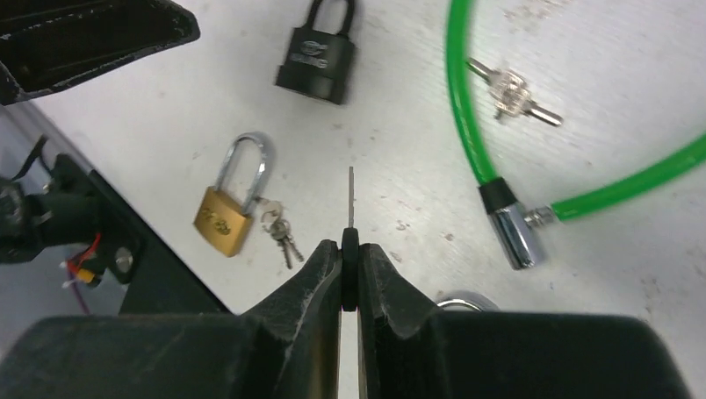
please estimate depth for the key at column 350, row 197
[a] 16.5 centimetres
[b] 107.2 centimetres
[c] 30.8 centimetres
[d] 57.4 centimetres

c

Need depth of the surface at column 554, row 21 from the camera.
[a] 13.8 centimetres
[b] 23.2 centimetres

b

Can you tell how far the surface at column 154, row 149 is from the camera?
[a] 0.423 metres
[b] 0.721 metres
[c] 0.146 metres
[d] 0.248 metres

a

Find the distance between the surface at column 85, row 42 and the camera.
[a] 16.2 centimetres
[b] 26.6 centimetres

a

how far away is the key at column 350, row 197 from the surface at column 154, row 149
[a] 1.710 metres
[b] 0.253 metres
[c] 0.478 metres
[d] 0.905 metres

b

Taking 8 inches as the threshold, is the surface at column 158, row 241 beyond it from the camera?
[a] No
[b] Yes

b

